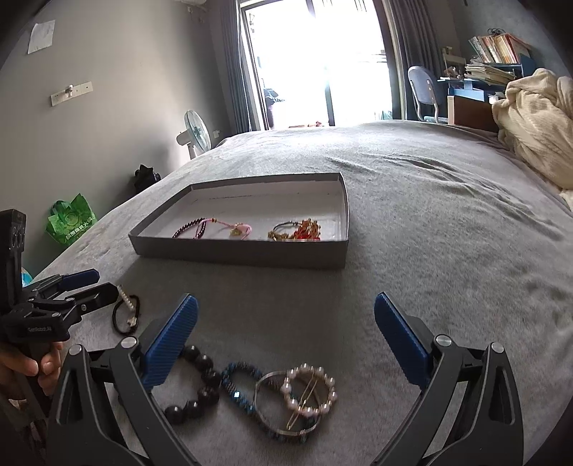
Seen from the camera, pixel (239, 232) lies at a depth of 0.29 meters.
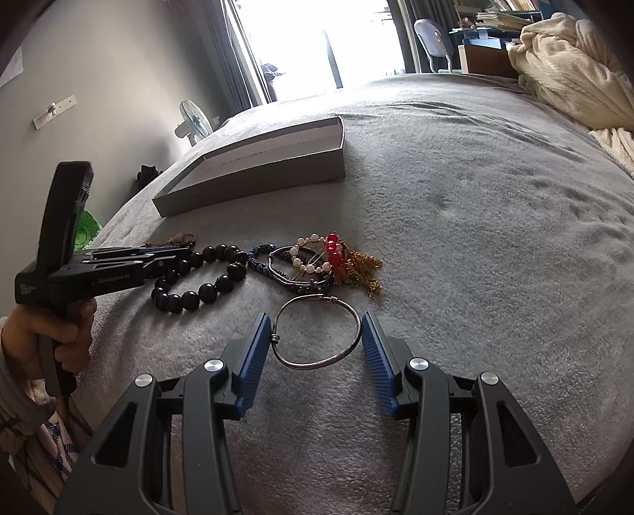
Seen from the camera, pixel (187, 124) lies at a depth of 1.51 meters.
